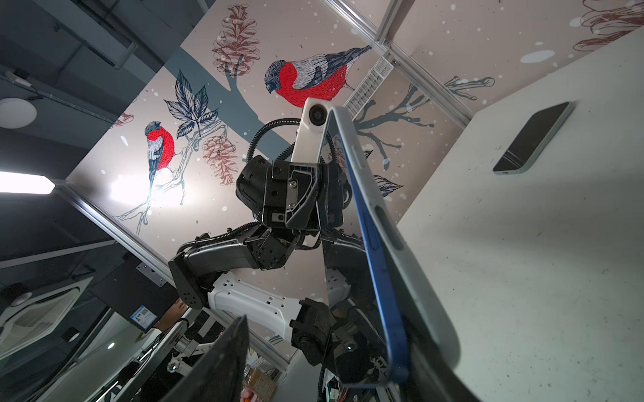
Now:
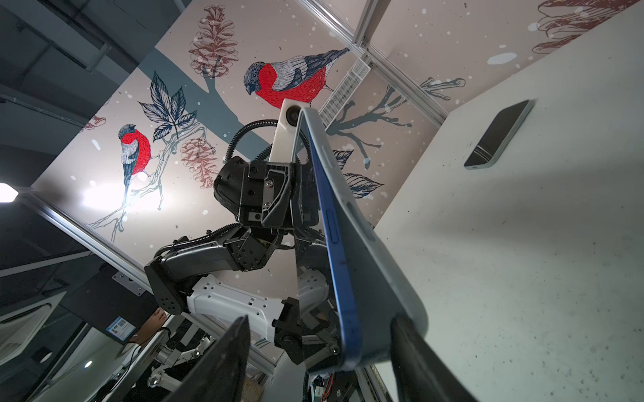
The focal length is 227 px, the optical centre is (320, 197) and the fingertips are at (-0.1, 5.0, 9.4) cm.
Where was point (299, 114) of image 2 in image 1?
[325, 113]
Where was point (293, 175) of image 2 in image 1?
[321, 176]
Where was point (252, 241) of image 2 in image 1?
[272, 240]
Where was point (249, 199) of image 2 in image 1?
[272, 200]
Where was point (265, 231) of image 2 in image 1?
[287, 231]
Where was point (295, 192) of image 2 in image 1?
[322, 194]
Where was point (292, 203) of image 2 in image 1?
[319, 205]
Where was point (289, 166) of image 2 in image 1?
[316, 167]
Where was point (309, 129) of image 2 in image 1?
[339, 130]
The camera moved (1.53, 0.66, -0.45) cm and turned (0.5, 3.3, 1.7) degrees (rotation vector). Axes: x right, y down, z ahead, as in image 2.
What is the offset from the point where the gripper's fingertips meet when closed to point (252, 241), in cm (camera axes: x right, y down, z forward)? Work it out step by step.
In image 1: (272, 240)
Lens distortion: small
Corrected for the turn = (272, 240) rotated by (-0.5, -3.3, -1.7) degrees = (259, 244)
Disparity in x = 259 - 252 = 7 px, too small to triangulate
Estimated depth: about 34.1 cm
Right of the camera: about -10.4 cm
Down from the camera: about 6.3 cm
From the fingertips = (right, down, depth) - fingertips = (-10.4, 6.3, 34.1) - (-0.1, 5.0, 9.4) = (-10.3, 1.3, 24.7) cm
Between the fingers? no
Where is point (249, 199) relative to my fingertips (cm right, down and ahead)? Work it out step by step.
In image 1: (272, 200)
Lens distortion: small
Corrected for the turn = (272, 200) rotated by (-0.5, -3.3, -1.7) degrees = (258, 204)
Disparity in x = 258 - 249 = 9 px, too small to triangulate
Estimated depth: about 24.9 cm
Right of the camera = (x - centre x) * depth / focal length = (249 - 320) * 24.9 / 227 = -7.8 cm
Down from the camera = (y - centre y) * depth / focal length = (199 - 197) * 24.9 / 227 = 0.2 cm
From the fingertips = (right, down, depth) - fingertips = (-7.8, 0.2, 24.9) - (-0.1, 5.0, 9.4) = (-7.7, -4.8, 15.5) cm
Between the fingers? no
